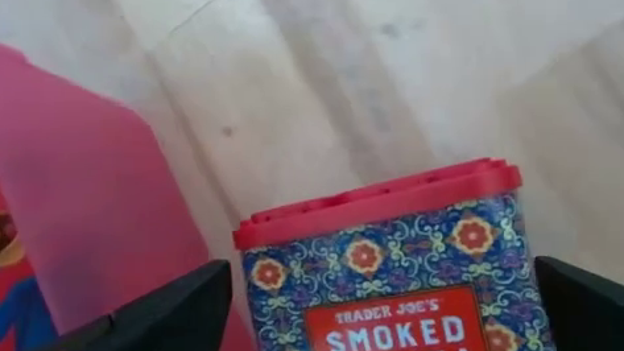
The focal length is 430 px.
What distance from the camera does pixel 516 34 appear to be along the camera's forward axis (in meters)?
0.121

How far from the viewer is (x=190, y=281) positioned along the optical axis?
0.091m

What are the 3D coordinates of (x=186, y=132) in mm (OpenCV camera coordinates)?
(-45, -15, 157)

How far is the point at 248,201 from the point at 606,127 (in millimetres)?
111

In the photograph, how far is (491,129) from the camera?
0.123 m

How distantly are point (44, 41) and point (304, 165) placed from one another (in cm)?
12.2

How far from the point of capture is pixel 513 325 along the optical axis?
8.2 centimetres

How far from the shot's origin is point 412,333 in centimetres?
8.8

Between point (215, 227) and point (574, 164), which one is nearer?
point (574, 164)

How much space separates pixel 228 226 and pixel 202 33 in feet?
0.224

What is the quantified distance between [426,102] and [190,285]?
8.5 centimetres

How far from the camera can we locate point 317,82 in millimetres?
141

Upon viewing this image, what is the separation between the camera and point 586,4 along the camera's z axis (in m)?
0.115

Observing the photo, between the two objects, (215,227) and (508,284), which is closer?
(508,284)

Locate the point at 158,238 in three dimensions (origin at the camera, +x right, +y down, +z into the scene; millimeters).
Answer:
(-46, 19, 132)

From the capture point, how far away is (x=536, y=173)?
0.119 metres

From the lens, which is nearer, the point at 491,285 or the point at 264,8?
the point at 491,285

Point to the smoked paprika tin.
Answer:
(395, 305)
